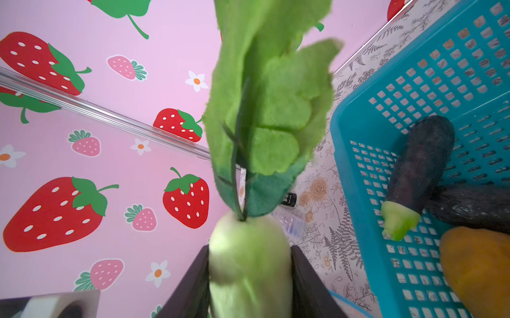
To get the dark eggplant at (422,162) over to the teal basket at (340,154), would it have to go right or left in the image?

left

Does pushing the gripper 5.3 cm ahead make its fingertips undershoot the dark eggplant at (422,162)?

yes

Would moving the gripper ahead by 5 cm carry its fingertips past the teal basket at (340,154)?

no

